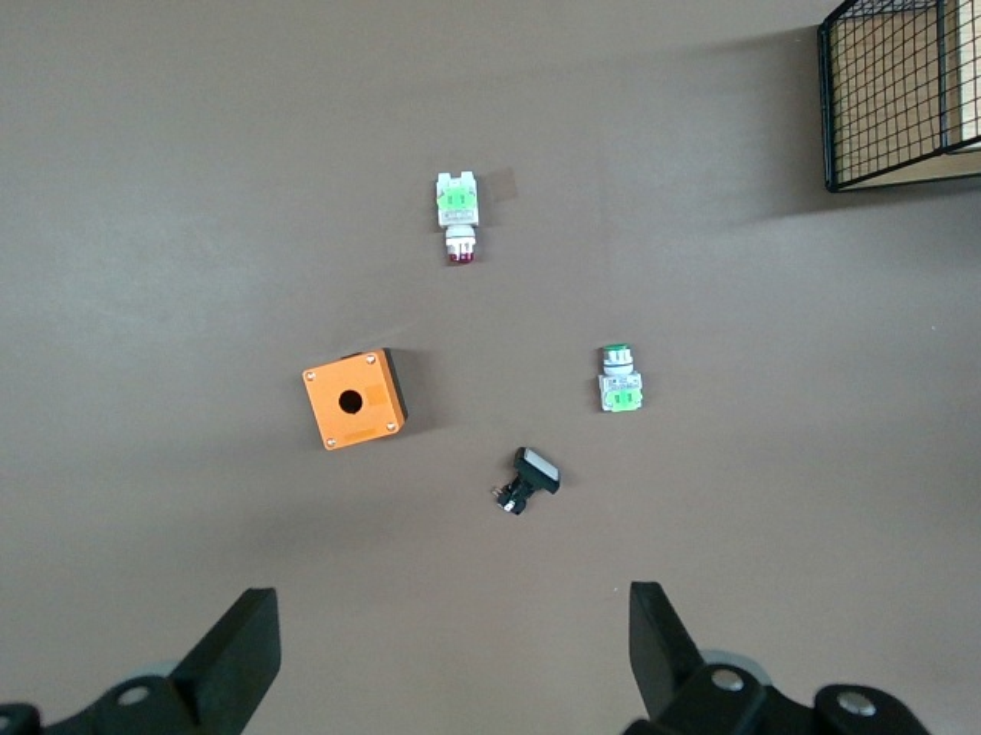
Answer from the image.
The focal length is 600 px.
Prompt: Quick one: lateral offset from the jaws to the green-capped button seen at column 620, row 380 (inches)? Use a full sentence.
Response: The horizontal offset in the image from the tool tip to the green-capped button seen at column 620, row 380 is 5.1 in right.

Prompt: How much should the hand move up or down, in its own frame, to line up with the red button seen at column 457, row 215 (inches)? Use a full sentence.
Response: The gripper's vertical error to the red button seen at column 457, row 215, expressed in its own frame, is 6.9 in up.

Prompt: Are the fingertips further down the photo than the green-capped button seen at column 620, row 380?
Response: Yes.

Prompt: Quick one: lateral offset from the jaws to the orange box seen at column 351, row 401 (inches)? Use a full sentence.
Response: The horizontal offset in the image from the tool tip to the orange box seen at column 351, row 401 is 4.8 in left.

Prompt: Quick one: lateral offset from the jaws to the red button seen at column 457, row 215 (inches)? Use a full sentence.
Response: The horizontal offset in the image from the tool tip to the red button seen at column 457, row 215 is 1.0 in left.

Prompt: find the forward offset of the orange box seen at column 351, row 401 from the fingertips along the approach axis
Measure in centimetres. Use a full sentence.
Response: The forward offset of the orange box seen at column 351, row 401 from the gripper's fingertips along the approach axis is 37.9 cm.

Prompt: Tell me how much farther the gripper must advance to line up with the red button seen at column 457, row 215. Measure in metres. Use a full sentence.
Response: In the pointing direction, the distance still to close between the jaws and the red button seen at column 457, row 215 is 0.407 m.

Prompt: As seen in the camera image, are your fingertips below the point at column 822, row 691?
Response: No.

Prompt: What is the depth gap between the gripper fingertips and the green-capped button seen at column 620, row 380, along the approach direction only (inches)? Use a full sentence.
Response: To be level with the green-capped button seen at column 620, row 380, the gripper must still advance 16.3 in.

